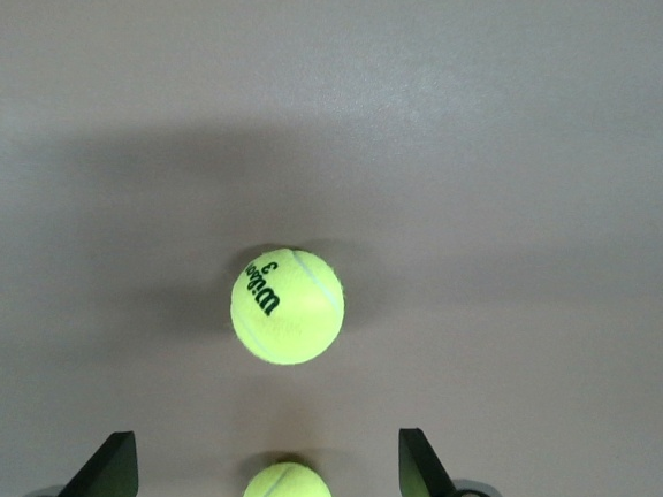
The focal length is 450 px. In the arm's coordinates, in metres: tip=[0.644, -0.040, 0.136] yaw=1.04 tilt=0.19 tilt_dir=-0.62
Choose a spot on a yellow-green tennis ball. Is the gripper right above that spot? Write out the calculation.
Yellow-green tennis ball: pixel (288, 293)
Spot straight below the gripper: (278, 341)
Gap right in the image ≈ 0.006 m
Gap up in the image ≈ 0.025 m
Image right, in the arm's axes = (cos(yaw), sin(yaw)) = (cos(1.04), sin(1.04)) = (0.506, 0.862)
Image up, in the arm's axes = (-sin(yaw), cos(yaw)) = (-0.862, 0.506)
Move = gap right × image right + gap up × image up = 0.006 × (0.506, 0.862) + 0.025 × (-0.862, 0.506) = (-0.019, 0.018) m
New position = tip + move = (0.644, -0.040) + (-0.019, 0.018) = (0.625, -0.022) m
Length of the move = √((-0.019)² + 0.018²) = 0.026 m
Lined up (within 0.02 m)? 0.026 ≥ 0.02, so no
